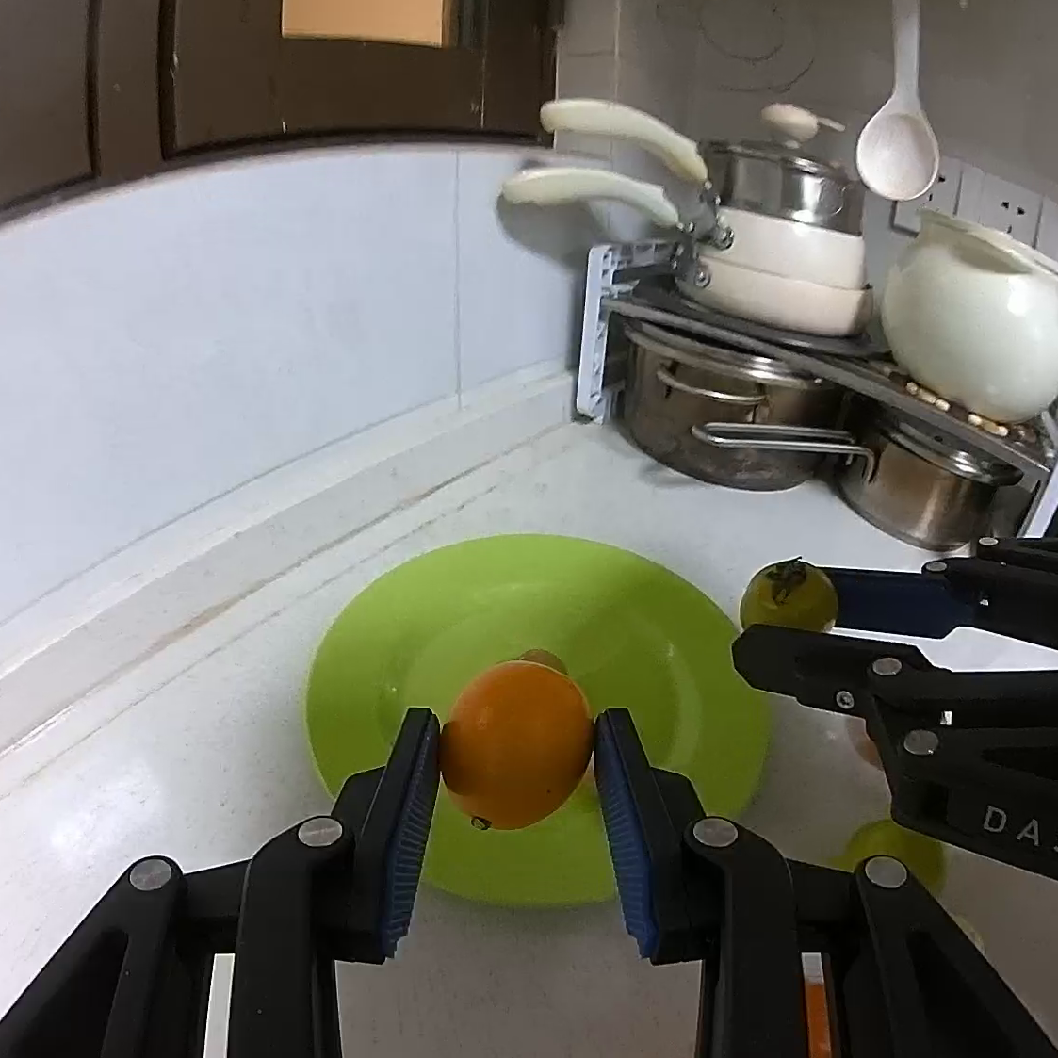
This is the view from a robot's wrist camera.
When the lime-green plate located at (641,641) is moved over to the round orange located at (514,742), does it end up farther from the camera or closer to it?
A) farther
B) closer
B
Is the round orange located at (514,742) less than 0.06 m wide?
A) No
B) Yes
B
